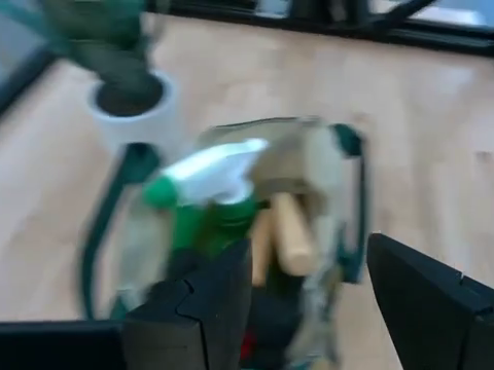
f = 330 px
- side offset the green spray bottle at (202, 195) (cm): 6 to the left
